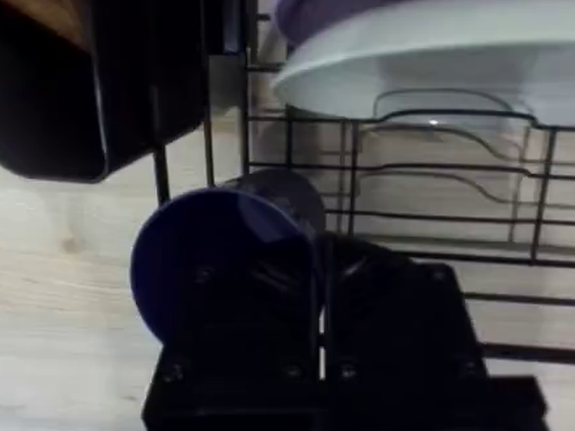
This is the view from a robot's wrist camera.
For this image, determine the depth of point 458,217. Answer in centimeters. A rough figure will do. 30 cm
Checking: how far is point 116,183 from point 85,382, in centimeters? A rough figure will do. 17 cm
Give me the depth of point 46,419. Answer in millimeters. 402 mm
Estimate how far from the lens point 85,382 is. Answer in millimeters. 383 mm
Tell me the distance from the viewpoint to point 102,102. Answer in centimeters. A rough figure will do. 17 cm
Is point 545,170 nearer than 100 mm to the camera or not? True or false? false
